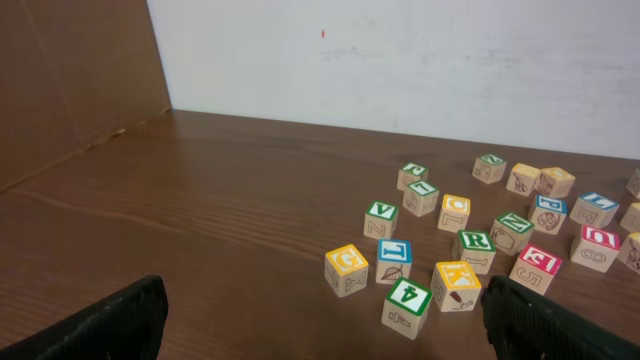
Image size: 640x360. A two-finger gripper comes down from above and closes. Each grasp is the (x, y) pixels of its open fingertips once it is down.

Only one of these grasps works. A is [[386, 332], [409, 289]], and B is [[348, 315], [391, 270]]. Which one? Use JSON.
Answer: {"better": "A", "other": "misses"}

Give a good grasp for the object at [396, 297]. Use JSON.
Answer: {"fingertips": [[377, 298], [437, 330]]}

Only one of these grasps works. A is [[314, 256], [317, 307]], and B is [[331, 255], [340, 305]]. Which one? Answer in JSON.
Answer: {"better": "B", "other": "slips"}

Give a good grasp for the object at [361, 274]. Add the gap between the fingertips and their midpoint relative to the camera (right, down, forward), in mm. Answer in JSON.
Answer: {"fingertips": [[318, 254], [360, 311]], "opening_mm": 76, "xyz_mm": [14, 93, 300]}

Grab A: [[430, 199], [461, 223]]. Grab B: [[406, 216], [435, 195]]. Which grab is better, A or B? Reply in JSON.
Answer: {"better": "B", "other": "finger_hits_object"}

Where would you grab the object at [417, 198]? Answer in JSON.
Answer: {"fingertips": [[386, 203], [452, 204]]}

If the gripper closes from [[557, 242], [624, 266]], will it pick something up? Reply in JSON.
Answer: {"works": true}

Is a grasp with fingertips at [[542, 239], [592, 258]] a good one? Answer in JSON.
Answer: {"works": false, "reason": "finger_hits_object"}

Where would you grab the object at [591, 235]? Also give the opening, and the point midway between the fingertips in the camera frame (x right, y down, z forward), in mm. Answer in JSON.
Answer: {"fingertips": [[559, 242], [622, 265]], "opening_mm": 53, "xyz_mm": [274, 75, 330]}

